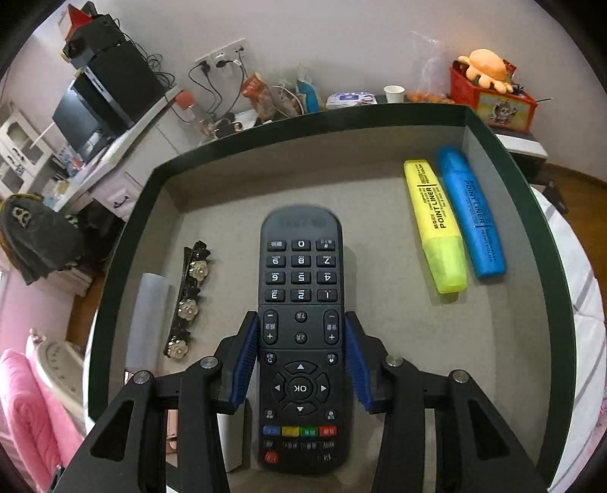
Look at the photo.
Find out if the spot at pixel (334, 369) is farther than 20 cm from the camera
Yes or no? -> no
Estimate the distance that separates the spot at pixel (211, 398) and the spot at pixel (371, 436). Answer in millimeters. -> approximately 88 mm
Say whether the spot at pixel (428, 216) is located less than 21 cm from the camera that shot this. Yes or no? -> yes
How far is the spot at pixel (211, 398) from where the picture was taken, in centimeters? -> approximately 6 cm
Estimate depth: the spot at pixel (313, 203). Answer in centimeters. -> approximately 17 cm
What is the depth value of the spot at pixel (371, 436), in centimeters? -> approximately 9 cm
